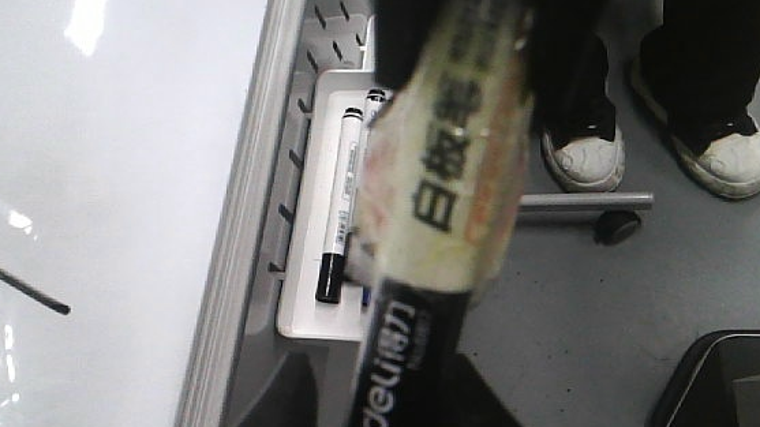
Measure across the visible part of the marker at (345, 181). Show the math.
Real size ≈ 14.2 cm
Opposite edges: (327, 301), (356, 108)
Size in pixels = √((356 - 327)² + (301 - 108)²) = 195 px
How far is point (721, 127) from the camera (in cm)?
103.4
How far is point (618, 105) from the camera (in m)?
1.176
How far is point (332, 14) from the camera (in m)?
0.530
